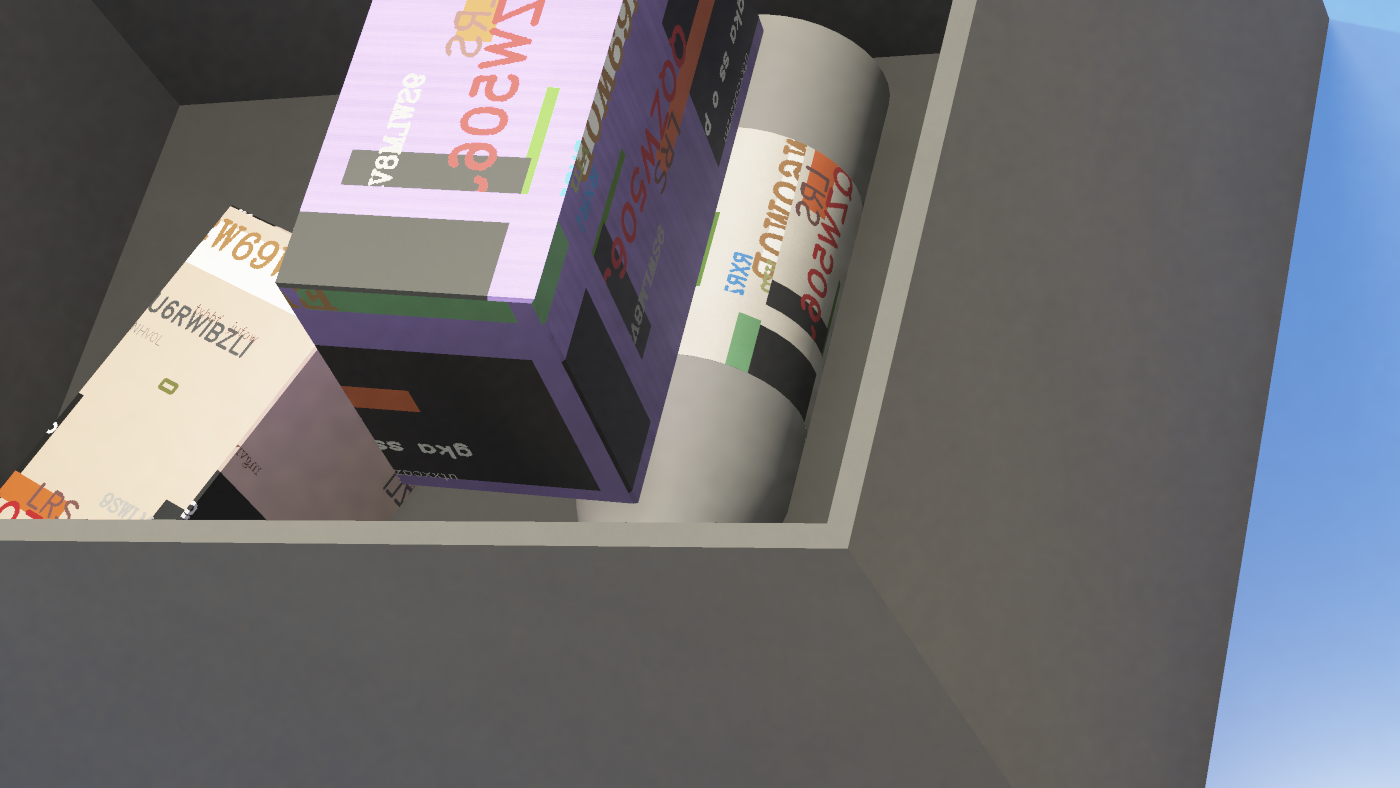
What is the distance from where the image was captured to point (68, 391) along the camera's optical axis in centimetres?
97.1

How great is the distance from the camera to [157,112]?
3.335 feet

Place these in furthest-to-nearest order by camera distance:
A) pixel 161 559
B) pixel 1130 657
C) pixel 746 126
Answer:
pixel 746 126 → pixel 1130 657 → pixel 161 559

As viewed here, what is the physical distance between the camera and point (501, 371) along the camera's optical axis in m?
0.731

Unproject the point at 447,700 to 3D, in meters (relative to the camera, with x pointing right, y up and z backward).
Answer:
(-0.054, -0.066, -0.650)

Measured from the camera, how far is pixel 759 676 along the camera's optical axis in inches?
23.70

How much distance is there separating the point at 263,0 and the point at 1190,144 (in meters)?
0.350

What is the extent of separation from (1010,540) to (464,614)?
0.113 m

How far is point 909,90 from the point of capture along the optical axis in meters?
0.901

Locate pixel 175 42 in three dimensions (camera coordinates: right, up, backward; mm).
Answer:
(-173, 116, -995)

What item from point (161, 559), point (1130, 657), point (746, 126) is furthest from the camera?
point (746, 126)

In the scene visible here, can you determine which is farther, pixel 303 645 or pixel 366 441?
pixel 366 441

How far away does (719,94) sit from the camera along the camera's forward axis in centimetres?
81.7

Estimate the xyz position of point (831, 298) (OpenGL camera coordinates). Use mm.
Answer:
(36, 26, -832)

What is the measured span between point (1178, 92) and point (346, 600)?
24.7 cm

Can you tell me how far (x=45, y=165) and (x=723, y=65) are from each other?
260mm

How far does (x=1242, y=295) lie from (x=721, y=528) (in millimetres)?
260

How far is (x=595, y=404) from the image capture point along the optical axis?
0.742 metres

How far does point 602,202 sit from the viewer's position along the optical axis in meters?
0.737

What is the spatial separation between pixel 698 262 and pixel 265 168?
0.773 feet

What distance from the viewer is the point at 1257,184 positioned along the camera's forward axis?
789 millimetres

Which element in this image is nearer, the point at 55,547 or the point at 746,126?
the point at 55,547

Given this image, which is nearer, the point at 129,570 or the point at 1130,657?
the point at 129,570
